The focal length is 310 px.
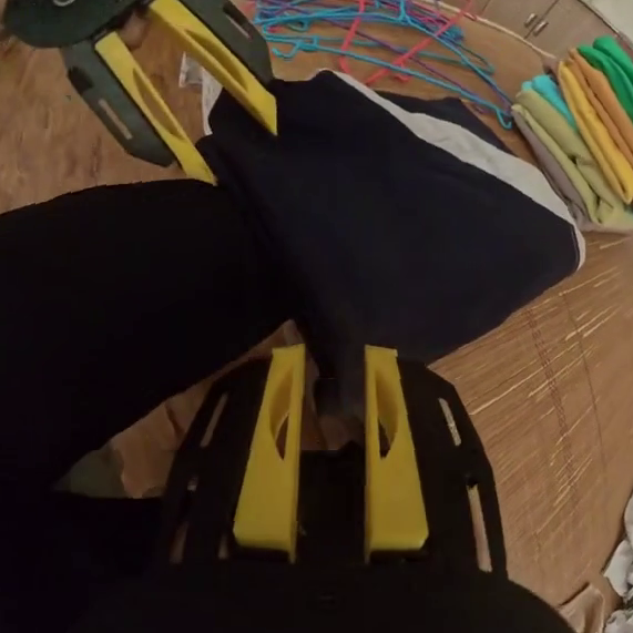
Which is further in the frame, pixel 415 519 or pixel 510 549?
pixel 510 549

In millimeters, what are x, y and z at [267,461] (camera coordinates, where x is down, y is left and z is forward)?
(35, 12, 70)

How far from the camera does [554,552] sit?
0.783 feet

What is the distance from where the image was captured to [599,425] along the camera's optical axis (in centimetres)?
30.2

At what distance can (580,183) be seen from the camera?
0.351 meters

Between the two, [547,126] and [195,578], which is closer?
[195,578]

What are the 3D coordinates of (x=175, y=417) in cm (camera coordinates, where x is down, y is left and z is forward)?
(23.6, 34.3, 68.0)

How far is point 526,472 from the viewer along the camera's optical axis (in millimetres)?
251

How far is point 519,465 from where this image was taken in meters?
0.251

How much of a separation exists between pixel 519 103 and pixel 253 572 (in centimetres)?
64.8

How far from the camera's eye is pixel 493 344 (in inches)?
10.92

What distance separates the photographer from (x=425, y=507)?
0.192 ft

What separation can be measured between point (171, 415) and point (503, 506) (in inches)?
27.73

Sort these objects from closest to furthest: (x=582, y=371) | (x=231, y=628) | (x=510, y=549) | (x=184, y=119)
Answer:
(x=231, y=628), (x=510, y=549), (x=582, y=371), (x=184, y=119)

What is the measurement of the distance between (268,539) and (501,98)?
2.209 feet

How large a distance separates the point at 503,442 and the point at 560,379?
0.406 ft

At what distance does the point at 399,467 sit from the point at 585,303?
1.519ft

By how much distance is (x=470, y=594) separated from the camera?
3.6 cm

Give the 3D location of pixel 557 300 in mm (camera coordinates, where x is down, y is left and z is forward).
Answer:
(-28, -302, 323)

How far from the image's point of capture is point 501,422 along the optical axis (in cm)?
25.7

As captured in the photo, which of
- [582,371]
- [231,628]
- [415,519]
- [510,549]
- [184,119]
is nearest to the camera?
[231,628]

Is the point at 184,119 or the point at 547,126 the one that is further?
the point at 184,119

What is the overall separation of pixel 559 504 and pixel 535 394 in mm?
149
